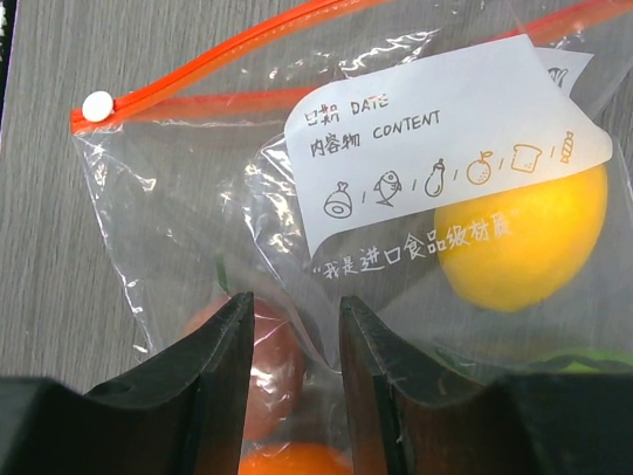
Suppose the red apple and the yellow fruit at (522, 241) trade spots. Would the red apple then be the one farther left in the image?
No
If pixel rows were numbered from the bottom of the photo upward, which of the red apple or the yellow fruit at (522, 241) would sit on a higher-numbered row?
The yellow fruit
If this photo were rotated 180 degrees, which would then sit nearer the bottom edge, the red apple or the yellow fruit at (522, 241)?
The yellow fruit
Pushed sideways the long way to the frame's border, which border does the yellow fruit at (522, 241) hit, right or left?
Left
